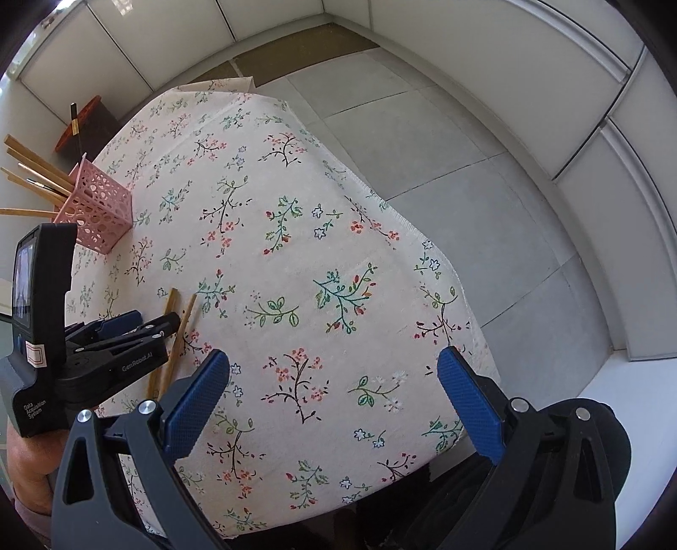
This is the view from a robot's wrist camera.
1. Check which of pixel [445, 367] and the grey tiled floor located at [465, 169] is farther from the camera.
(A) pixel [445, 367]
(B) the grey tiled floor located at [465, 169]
B
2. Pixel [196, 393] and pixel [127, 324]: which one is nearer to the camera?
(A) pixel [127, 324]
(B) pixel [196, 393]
B
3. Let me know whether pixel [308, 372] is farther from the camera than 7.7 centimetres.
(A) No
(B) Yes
B
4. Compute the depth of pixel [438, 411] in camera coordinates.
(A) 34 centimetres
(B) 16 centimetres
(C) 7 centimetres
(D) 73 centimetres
B
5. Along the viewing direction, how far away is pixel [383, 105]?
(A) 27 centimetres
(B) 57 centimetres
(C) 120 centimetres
B
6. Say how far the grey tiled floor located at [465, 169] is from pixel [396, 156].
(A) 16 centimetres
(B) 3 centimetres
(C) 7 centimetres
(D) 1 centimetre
A
